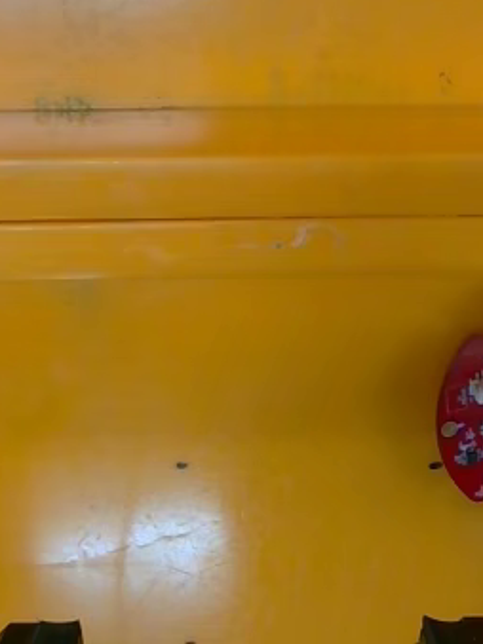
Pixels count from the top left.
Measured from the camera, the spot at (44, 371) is 0.267 metres away.
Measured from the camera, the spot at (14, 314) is 0.259 metres away.
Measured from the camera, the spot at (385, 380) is 0.267 metres away.
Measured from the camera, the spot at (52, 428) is 0.275 metres away.
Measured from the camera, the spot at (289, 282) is 0.254 metres away.
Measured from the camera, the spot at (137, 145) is 0.193 metres away.
